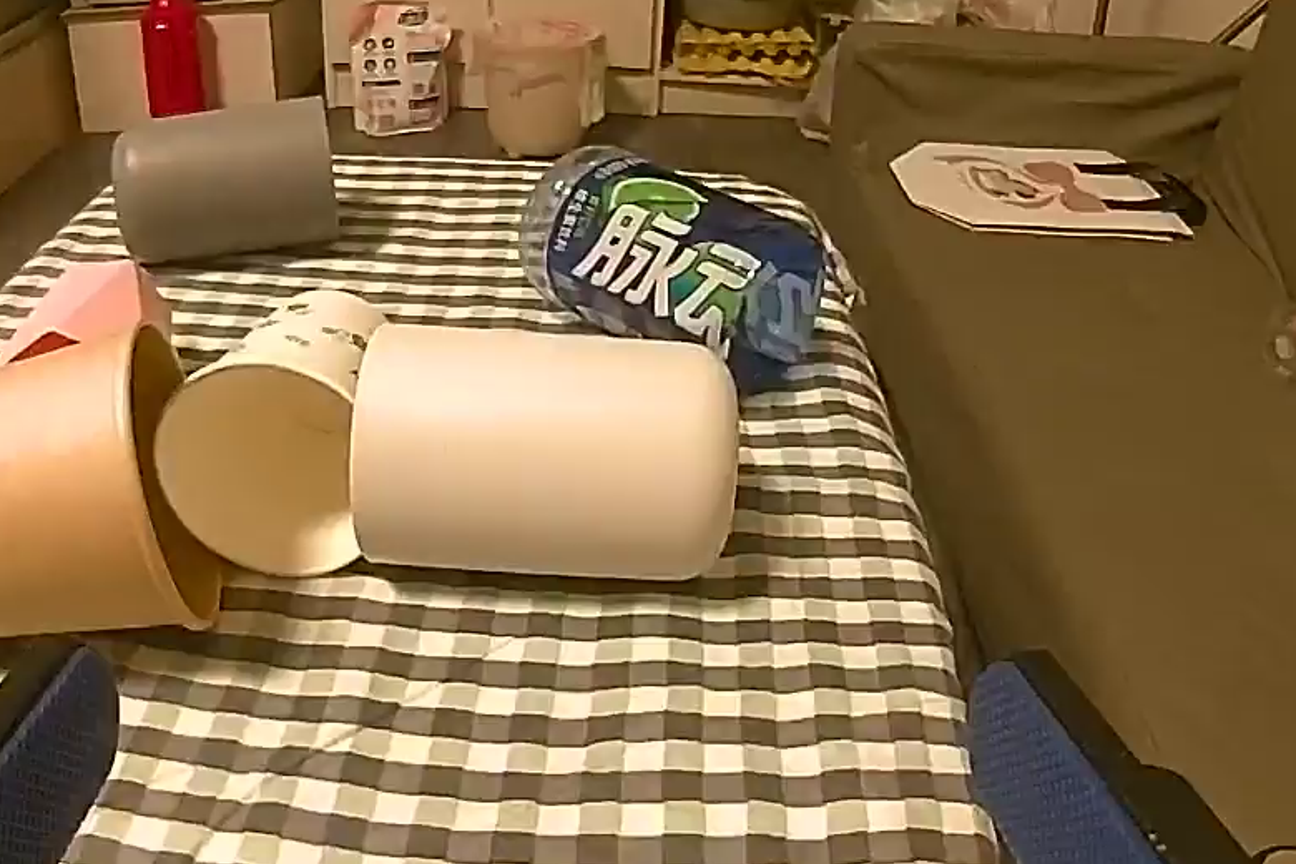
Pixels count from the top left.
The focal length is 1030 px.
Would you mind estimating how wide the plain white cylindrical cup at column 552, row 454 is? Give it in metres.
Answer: 0.065
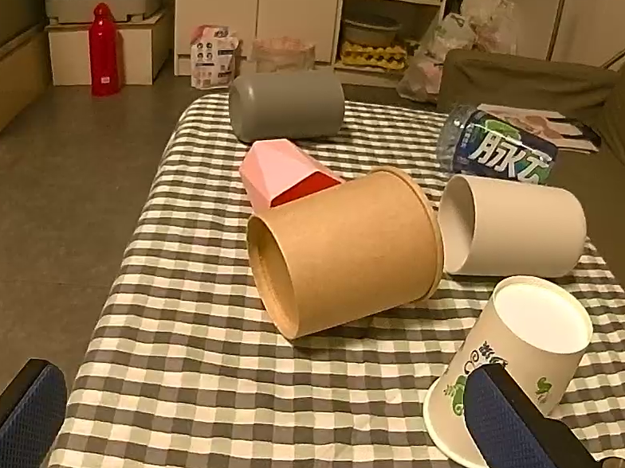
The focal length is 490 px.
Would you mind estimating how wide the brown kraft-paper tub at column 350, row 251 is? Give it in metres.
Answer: 0.071
